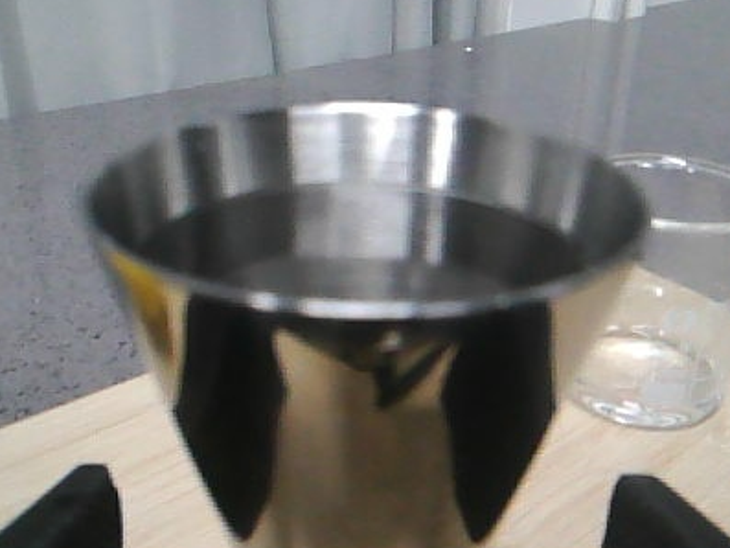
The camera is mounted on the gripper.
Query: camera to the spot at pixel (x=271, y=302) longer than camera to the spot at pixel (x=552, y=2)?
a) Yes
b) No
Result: b
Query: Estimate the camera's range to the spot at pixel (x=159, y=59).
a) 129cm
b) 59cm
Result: b
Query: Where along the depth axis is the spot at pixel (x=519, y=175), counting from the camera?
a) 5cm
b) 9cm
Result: b
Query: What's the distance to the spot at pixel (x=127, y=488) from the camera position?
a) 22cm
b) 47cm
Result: a
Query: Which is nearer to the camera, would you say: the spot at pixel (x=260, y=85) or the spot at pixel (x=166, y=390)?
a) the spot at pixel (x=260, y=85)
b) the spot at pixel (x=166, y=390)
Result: b
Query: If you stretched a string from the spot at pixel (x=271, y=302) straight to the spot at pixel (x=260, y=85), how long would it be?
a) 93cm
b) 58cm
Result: b
